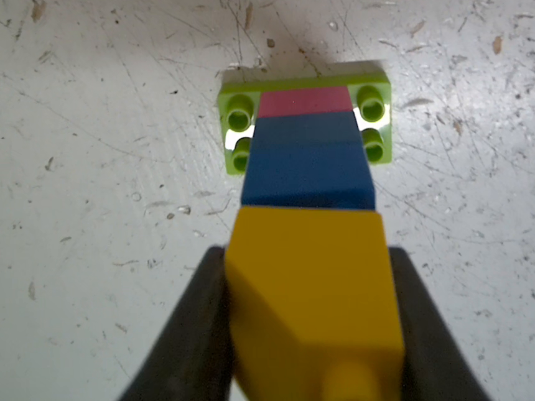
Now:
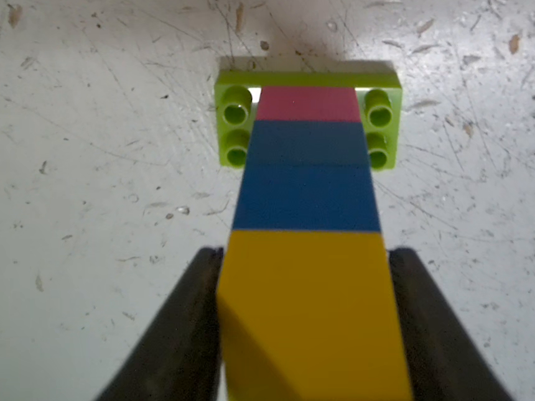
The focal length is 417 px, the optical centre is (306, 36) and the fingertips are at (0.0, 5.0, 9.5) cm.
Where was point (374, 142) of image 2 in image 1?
[370, 136]
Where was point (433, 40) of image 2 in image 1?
[424, 41]
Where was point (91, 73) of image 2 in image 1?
[105, 68]
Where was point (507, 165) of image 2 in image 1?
[495, 164]
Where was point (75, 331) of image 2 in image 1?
[64, 346]
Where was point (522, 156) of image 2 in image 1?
[508, 155]
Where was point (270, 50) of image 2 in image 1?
[275, 47]
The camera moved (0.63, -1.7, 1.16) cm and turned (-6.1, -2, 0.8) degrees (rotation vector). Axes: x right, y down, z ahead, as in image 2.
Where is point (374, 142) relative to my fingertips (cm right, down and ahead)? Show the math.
Match in image 1: (370, 136)
Lens distortion: small
Corrected for the turn = (370, 136) rotated by (6.1, 2, -0.8) degrees = (385, 90)
Shift in y = 90 - 142 = -52 px
Pixels from centre = 90 - 36 = 54 px
Depth = (focal length * move down - pixels from centre * move ahead) / shift = (417 * (-1.7) - 54 * 1.16) / (-52) = (-708.9 - 62.64) / (-52) = -771.54 / (-52) = 14.8 cm
Right of the camera ≈ 2.4 cm
Down from the camera ≈ 3.5 cm
Offset = (right, down, depth) - fingertips = (2.4, 3.5, 14.8) - (0.0, 5.0, 9.5) = (2.4, -1.5, 5.3) cm
Would closing now pinch that exact spot? no
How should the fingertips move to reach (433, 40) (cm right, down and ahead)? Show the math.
Match in image 1: (424, 41)
Lens distortion: small
Corrected for the turn = (424, 41) rotated by (6.1, 2, -0.8) degrees = (440, -5)
Shift in y = -5 - 40 = -45 px
Pixels from centre = -5 - 36 = -41 px
Depth = (focal length * move down - pixels from centre * move ahead) / shift = (417 * (-1.7) - (-41) * 1.16) / (-45) = (-708.9 - (-47.56)) / (-45) = -661.34 / (-45) = 14.7 cm
Right of the camera = (x - centre x) * depth / focal length = (433 - 306) * 14.7 / 417 = 4.5 cm
Down from the camera = (y - centre y) * depth / focal length = (40 - 36) * 14.7 / 417 = 0.1 cm
Offset = (right, down, depth) - fingertips = (4.5, 0.1, 14.7) - (0.0, 5.0, 9.5) = (4.5, -4.9, 5.2) cm
Would closing now pinch that exact spot? no
